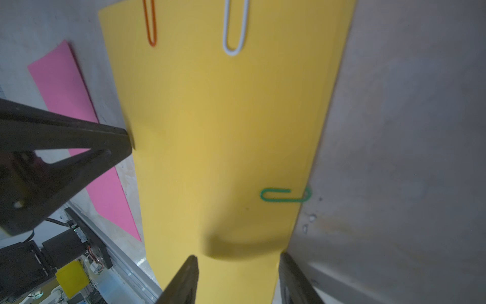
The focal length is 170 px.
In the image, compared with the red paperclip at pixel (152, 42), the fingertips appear lower.
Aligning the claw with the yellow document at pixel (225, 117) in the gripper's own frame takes 0.007 m to the left and 0.070 m up.
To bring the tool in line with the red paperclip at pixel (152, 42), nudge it left.
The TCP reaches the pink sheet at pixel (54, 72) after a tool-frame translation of 0.185 m to the left, 0.086 m up and 0.124 m forward.
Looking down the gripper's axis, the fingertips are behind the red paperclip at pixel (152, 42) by 0.038 m.
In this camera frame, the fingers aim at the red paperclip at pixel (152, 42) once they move up.
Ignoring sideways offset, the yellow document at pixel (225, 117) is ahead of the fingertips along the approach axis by 0.015 m.
